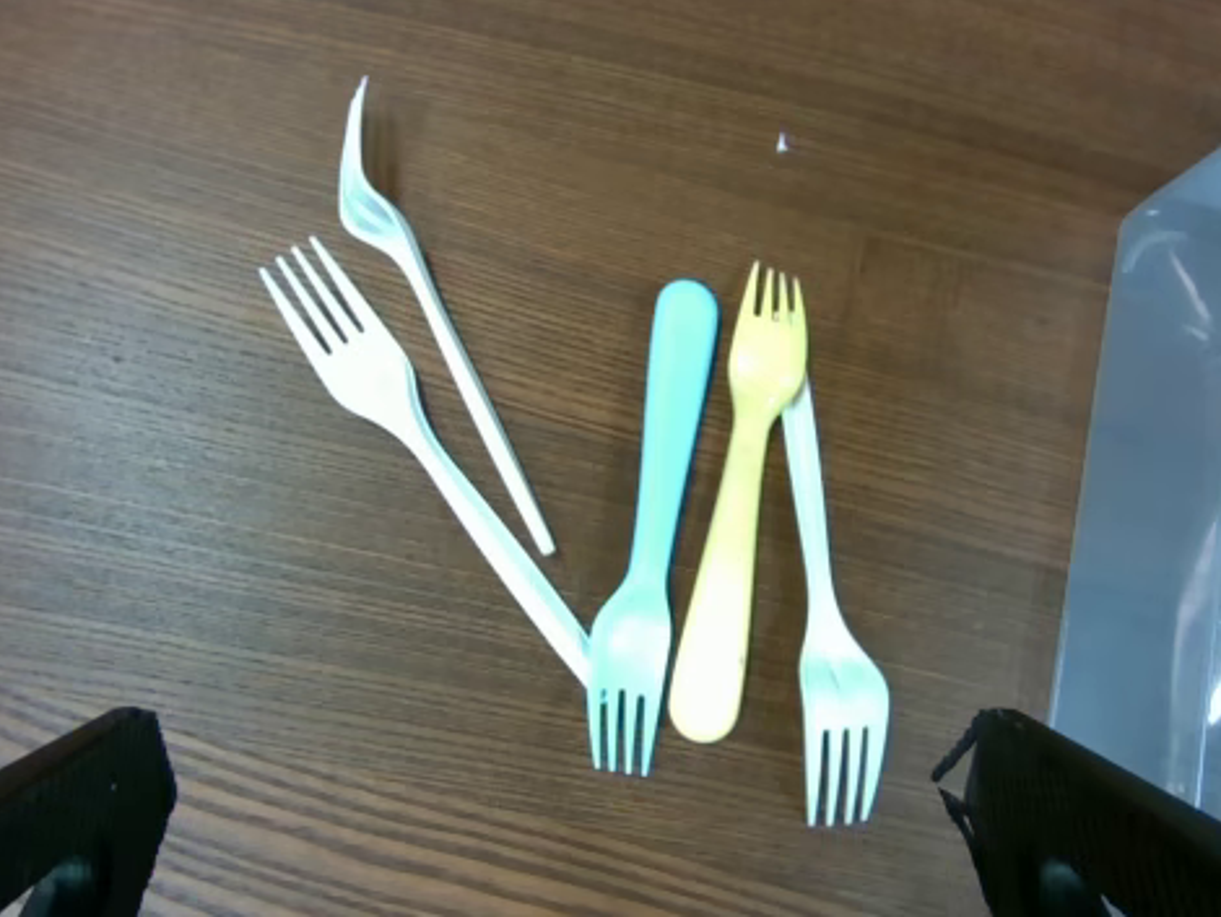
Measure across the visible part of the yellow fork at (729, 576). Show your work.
Physical span ≈ 15.8 cm
Endpoints: (700, 741), (783, 276)
Span in the image = √((783 - 700)² + (741 - 276)²) = 472 px
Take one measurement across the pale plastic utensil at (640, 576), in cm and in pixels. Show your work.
Physical span ≈ 15.8 cm
Endpoints: (611, 771), (684, 283)
Span in the image = √((684 - 611)² + (771 - 283)²) = 493 px
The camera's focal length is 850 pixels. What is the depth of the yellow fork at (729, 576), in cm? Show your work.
Distance from the camera = focal length × physical span / span in the image = 850 × 15.8 / 472 = 28.5 cm
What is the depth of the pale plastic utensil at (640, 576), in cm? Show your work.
Distance from the camera = focal length × physical span / span in the image = 850 × 15.8 / 493 = 27.2 cm
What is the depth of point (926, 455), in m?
0.288
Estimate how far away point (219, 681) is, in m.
0.249
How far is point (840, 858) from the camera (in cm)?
25.7
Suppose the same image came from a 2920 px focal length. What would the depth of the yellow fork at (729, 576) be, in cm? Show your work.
Distance from the camera = focal length × physical span / span in the image = 2920 × 15.8 / 472 = 97.7 cm
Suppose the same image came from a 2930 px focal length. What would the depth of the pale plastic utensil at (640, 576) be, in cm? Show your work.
Distance from the camera = focal length × physical span / span in the image = 2930 × 15.8 / 493 = 93.9 cm
